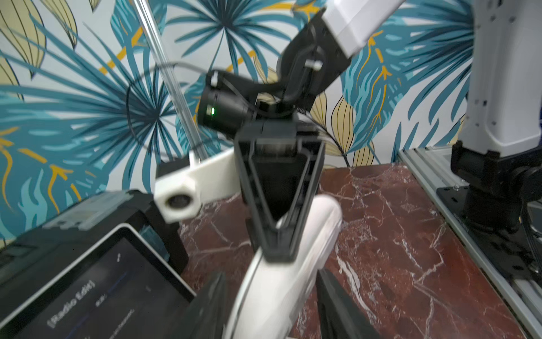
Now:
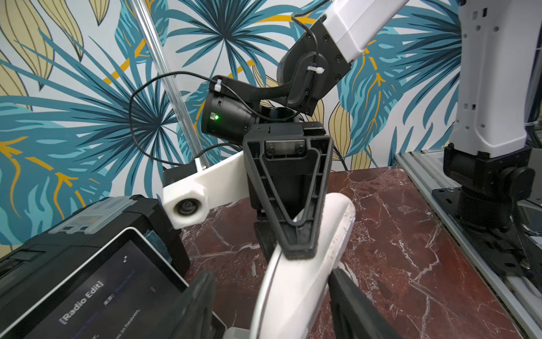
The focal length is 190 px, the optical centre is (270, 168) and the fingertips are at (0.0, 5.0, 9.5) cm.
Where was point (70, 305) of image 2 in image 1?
[60, 306]
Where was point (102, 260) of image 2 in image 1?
[95, 257]
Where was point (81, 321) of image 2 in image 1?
[71, 325]
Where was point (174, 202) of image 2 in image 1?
[165, 196]
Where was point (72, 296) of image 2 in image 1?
[62, 296]
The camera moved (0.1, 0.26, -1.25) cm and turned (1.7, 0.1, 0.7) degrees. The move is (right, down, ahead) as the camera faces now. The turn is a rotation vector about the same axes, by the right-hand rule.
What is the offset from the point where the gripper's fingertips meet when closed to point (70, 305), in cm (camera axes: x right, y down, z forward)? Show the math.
Match in image 1: (60, 306)
Lens distortion: small
Without the rotation = (60, 306) rotated by (-1.7, -0.1, -0.7) degrees = (56, 318)
Disparity in x = 56 - 70 = -14 px
Pixels from centre = 56 - 270 = -214 px
Depth = (focal length * move right - pixels from centre * move ahead) / disparity = (190 * 0.1 - (-214) * (-1.25)) / (-14) = (19 - 267.5) / (-14) = -248.5 / (-14) = 17.8 cm
Right of the camera: about -18.8 cm
Down from the camera: about 12.1 cm
Offset = (right, down, depth) - fingertips = (-18.8, 12.1, 17.8) - (0.0, 5.0, 9.5) = (-18.8, 7.1, 8.3) cm
Between the fingers? no
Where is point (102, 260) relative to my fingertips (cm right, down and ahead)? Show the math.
Match in image 1: (95, 257)
Lens distortion: small
Without the rotation = (95, 257) rotated by (-1.7, -0.1, -0.7) degrees = (93, 266)
Disparity in x = 93 - 102 = -9 px, too small to triangulate
Estimated depth: about 20.2 cm
Right of the camera: about -18.0 cm
Down from the camera: about 9.1 cm
Offset = (right, down, depth) - fingertips = (-18.0, 9.1, 20.2) - (0.0, 5.0, 9.5) = (-18.0, 4.1, 10.7) cm
Between the fingers? no
